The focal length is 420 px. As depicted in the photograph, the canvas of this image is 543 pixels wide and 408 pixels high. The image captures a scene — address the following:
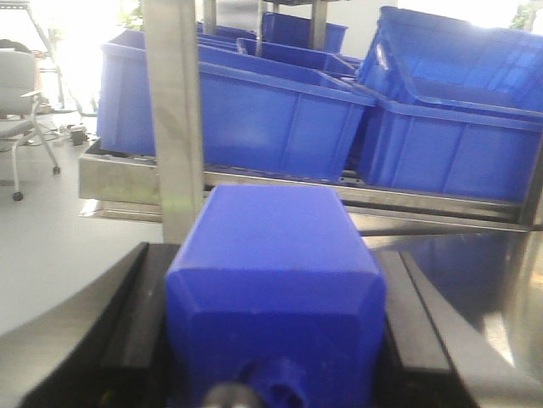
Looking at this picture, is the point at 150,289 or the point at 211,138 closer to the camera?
the point at 150,289

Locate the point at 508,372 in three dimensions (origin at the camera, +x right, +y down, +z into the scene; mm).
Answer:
(41, 31, 70)

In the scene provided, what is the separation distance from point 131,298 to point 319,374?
41 mm

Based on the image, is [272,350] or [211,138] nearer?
[272,350]

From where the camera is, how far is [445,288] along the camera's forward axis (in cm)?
56.4

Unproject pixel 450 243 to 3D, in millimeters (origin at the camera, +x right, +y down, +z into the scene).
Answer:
(307, 93, 682)

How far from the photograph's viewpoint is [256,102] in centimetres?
71.0

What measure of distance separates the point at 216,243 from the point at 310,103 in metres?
0.67

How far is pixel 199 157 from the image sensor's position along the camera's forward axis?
61.1 centimetres

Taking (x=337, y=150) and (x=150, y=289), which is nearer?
(x=150, y=289)

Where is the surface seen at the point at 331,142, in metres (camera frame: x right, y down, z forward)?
(0.129, -0.079, 0.767)

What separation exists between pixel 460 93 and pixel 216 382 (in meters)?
1.05

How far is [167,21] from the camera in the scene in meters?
0.53

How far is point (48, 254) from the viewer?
6.244 feet

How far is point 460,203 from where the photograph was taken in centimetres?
74.5

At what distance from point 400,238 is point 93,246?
164.4 centimetres

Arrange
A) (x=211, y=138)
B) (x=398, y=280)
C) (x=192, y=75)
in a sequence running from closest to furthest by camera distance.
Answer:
1. (x=398, y=280)
2. (x=192, y=75)
3. (x=211, y=138)

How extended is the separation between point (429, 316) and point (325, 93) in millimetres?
664

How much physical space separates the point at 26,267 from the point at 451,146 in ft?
5.79

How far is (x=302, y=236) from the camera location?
0.09 meters

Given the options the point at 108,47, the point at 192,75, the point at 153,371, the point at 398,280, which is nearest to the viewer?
the point at 153,371

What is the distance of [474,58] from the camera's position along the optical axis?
3.256ft

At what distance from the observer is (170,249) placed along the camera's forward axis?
0.11 m
